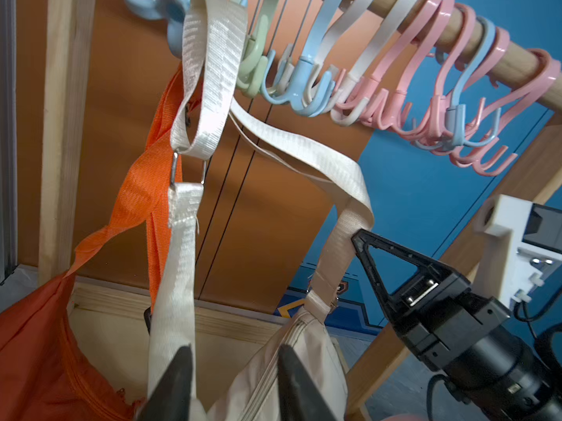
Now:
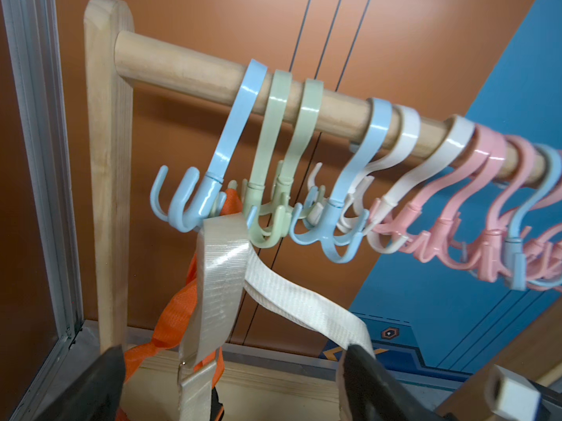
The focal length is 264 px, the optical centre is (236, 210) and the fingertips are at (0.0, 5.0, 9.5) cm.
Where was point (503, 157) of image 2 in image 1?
[449, 13]
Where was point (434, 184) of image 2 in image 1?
[391, 51]
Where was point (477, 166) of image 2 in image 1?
[427, 20]
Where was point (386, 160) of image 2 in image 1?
[354, 4]
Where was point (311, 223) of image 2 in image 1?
[282, 87]
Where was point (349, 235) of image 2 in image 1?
[315, 102]
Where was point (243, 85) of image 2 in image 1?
out of view
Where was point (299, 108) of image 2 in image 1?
out of view
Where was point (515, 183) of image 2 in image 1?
[458, 46]
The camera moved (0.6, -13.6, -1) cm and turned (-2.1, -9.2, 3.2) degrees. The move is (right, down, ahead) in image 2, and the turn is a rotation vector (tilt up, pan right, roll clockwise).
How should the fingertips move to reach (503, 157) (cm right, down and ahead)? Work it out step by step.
Match in image 1: (449, 13)
Lens distortion: small
Without the rotation = (449, 13) rotated by (2.1, 9.2, -3.2) degrees = (525, -52)
Shift in y = -52 - 157 = -209 px
Pixels from centre = -52 - 210 = -262 px
Depth = (focal length × move down - pixels from centre × move ahead) / shift = (264 × (-13.6) - (-262) × (-1)) / (-209) = (-3590.4 - 262) / (-209) = -3852.4 / (-209) = 18.4 cm
Right of the camera ≈ 18.7 cm
Down from the camera ≈ -3.5 cm
From the fingertips = (right, down, depth) - fingertips = (18.7, -3.5, 18.4) - (0.0, 5.0, 9.5) = (18.7, -8.5, 8.9) cm
Between the fingers? no
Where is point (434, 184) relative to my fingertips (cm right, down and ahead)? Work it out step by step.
Match in image 1: (391, 51)
Lens distortion: small
Without the rotation = (391, 51) rotated by (2.1, 9.2, -3.2) degrees = (448, 7)
Shift in y = 7 - 184 = -177 px
Pixels from centre = 7 - 210 = -203 px
Depth = (focal length × move down - pixels from centre × move ahead) / shift = (264 × (-13.6) - (-203) × (-1)) / (-177) = (-3590.4 - 203) / (-177) = -3793.4 / (-177) = 21.4 cm
Right of the camera = (x - centre x) × depth / focal length = (434 - 236) × 21.4 / 264 = 16.1 cm
Down from the camera = (y - centre y) × depth / focal length = (184 - 210) × 21.4 / 264 = -2.1 cm
From the fingertips = (right, down, depth) - fingertips = (16.1, -2.1, 21.4) - (0.0, 5.0, 9.5) = (16.1, -7.1, 11.9) cm
Between the fingers? no
